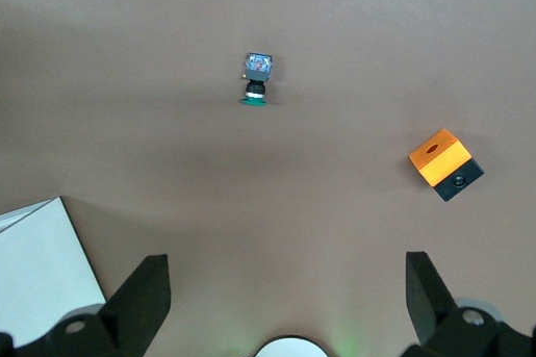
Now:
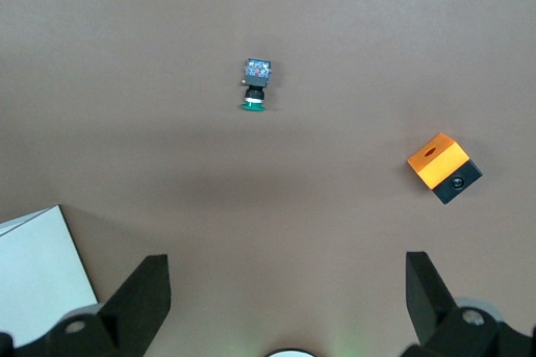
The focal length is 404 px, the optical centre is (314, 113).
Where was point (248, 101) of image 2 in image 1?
[249, 95]
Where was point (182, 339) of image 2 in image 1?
[184, 326]
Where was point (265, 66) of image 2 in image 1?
[267, 60]
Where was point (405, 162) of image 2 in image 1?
[406, 158]
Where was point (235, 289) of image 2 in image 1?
[236, 279]
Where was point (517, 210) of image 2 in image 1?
[518, 206]
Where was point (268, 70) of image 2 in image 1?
[269, 64]
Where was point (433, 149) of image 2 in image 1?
[435, 146]
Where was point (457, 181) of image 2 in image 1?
[458, 179]
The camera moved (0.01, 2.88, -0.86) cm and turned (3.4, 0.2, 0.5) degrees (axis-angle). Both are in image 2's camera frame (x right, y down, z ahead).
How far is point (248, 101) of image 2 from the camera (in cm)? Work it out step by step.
Same point in image 1: (249, 95)
Lens distortion: small
With the camera's turn undone = (249, 95) rotated by (-3.4, -0.2, -0.5) degrees = (248, 120)
Shift in y = 120 - 101 = 19 px
Pixels from centre = 120 - 113 = 7 px
Depth = (focal length × move down - pixels from centre × move ahead) / shift = (404 × 2.88 - 7 × (-0.86)) / 19 = (1163.52 - (-6.02)) / 19 = 1169.54 / 19 = 61.6 cm
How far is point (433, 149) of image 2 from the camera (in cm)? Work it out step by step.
Same point in image 1: (435, 146)
Lens distortion: small
With the camera's turn undone = (435, 146) rotated by (-3.4, -0.2, -0.5) degrees = (435, 169)
Shift in y = 169 - 149 = 20 px
Pixels from centre = 169 - 113 = 56 px
Depth = (focal length × move down - pixels from centre × move ahead) / shift = (404 × 2.88 - 56 × (-0.86)) / 20 = (1163.52 - (-48.16)) / 20 = 1211.68 / 20 = 60.6 cm
